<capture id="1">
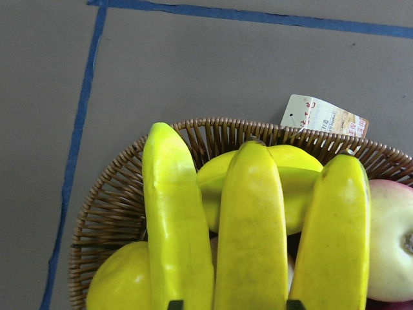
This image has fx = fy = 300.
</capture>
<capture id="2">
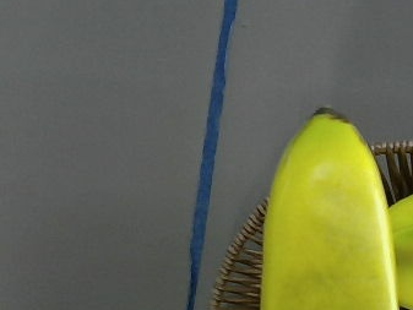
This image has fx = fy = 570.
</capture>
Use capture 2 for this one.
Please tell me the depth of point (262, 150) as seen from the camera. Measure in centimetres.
37.3
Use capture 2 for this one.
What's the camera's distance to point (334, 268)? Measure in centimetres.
13.5
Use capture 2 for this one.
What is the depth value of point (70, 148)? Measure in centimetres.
43.5
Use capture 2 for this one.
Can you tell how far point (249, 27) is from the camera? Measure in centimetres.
38.8
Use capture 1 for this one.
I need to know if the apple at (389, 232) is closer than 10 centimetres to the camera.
no
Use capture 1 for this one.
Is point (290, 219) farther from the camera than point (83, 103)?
no
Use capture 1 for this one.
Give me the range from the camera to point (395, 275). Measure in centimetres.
18.0
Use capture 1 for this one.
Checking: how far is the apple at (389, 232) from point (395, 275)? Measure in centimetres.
2.6
